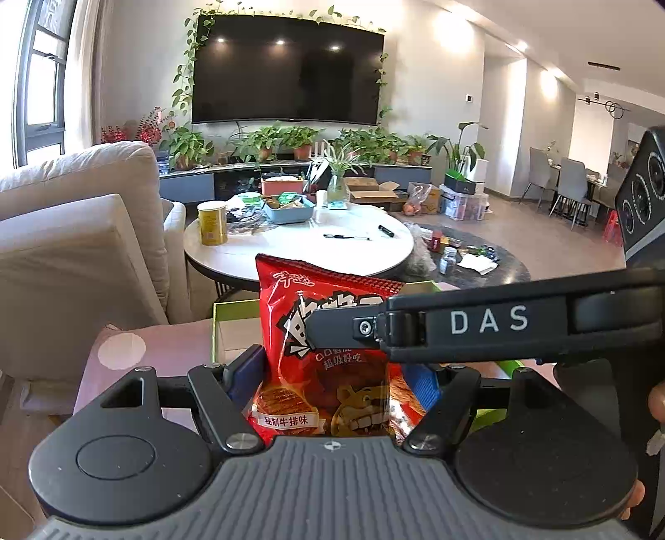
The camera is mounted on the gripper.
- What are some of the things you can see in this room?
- There is a wall-mounted television, many potted plants, a pale sofa, a round white table, a red snack packet, some boxes and a few grey chairs.
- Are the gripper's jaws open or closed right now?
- The gripper is open, with its two fingers spread apart around the front of the snack packet.
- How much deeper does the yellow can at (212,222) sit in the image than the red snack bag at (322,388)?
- 0.685 meters
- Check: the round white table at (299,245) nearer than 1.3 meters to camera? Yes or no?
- yes
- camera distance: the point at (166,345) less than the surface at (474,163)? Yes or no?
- yes
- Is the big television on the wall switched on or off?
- switched off
